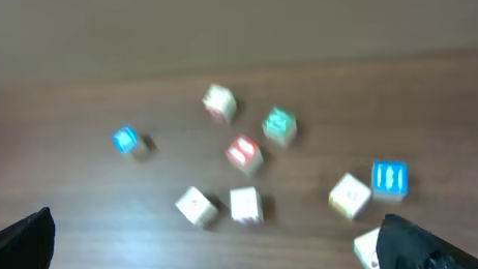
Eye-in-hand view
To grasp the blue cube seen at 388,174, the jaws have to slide right.
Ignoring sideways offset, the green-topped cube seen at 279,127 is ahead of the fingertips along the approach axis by 28.9 cm.
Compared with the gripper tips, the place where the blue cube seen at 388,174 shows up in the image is higher.
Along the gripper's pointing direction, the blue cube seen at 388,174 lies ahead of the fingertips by 21.2 cm.
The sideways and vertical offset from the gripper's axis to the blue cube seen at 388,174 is 17.5 cm to the right and 13.4 cm down.
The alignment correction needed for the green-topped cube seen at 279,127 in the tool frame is 7.5 cm to the right and 12.2 cm down.
